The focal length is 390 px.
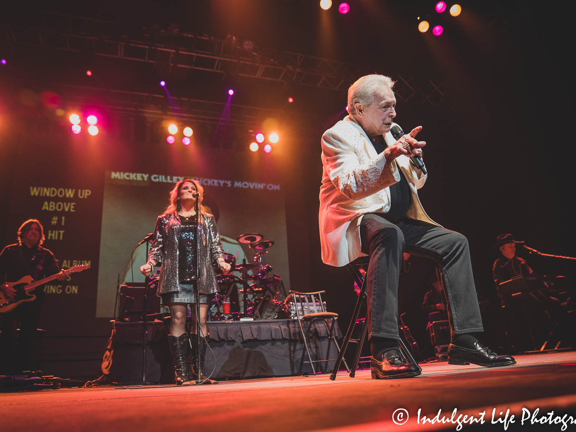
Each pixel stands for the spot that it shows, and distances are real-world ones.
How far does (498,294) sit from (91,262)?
6.53 m

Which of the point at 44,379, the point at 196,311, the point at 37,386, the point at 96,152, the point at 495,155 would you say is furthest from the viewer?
the point at 96,152

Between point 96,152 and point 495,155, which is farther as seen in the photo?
point 96,152

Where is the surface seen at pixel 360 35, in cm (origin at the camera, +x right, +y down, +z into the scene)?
(112, -280, 603)

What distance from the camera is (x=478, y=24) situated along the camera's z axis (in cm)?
603

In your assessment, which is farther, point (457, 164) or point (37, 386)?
point (457, 164)

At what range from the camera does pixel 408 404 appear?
1.99 ft

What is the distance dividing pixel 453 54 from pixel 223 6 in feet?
12.1

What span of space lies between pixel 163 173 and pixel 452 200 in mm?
5383

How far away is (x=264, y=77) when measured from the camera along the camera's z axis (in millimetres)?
7373

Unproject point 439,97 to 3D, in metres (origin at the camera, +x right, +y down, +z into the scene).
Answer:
(3.07, -2.40, 7.90)

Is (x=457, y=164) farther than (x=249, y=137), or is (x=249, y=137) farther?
(x=249, y=137)

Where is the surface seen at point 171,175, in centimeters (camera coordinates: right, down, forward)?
(-230, -81, 766)

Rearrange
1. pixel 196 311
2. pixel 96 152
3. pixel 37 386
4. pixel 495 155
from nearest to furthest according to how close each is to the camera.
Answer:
1. pixel 196 311
2. pixel 37 386
3. pixel 495 155
4. pixel 96 152

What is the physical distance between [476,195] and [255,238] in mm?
3786

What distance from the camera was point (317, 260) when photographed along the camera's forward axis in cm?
807

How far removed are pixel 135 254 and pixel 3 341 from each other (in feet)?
8.64

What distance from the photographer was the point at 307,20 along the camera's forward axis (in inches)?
232

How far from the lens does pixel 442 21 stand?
5984 millimetres

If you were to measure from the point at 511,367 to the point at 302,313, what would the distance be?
13.4 feet

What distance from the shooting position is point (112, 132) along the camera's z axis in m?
7.60

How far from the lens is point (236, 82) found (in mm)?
7437

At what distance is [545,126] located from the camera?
4.93 m
